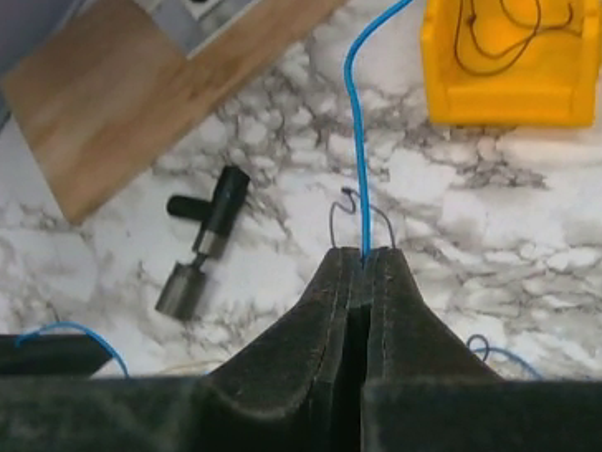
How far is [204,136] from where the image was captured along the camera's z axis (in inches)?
23.54

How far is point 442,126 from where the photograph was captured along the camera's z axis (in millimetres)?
503

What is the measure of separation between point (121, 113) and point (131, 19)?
115mm

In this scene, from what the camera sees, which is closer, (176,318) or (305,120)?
(176,318)

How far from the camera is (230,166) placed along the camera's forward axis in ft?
1.773

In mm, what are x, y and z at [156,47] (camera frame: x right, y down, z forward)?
(-140, -175, 648)

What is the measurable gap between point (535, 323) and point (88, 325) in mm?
362

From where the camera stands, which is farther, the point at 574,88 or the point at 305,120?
the point at 305,120

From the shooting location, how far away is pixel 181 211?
55.4cm

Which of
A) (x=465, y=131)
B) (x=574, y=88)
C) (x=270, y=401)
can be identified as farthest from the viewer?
(x=465, y=131)

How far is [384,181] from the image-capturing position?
1.660 feet

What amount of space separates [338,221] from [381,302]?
40.5cm

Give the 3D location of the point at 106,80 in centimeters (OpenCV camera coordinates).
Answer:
(-18.8, -14.3, 65.8)

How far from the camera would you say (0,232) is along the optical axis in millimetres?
655

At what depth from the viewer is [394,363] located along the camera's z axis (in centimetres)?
8.2

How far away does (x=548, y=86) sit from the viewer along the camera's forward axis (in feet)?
1.408

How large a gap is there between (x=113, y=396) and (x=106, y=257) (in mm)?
578

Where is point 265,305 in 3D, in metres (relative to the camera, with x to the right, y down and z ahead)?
(-0.026, 0.060, 0.511)

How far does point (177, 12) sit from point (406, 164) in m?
0.295

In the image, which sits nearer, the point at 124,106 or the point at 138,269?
the point at 138,269

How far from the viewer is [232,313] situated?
520 millimetres

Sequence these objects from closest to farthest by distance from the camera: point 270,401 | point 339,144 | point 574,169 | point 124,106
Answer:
1. point 270,401
2. point 574,169
3. point 339,144
4. point 124,106

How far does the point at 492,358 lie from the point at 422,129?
0.613 feet
